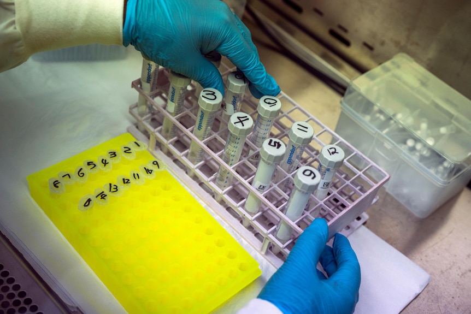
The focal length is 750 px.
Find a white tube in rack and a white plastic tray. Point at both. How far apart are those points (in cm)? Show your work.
White tube in rack: at (264, 173), depth ≈ 67.6 cm
White plastic tray: at (233, 198), depth ≈ 74.9 cm
Difference across the image ≈ 3.9 cm
Depth difference = 74.9 - 67.6 = 7.3 cm
Straight-line distance = √(difference across the image² + depth difference²) = √(3.9² + 7.3²) = 8.3 cm
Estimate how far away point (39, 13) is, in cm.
68.1
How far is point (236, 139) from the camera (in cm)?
69.4
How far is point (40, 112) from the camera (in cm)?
80.3
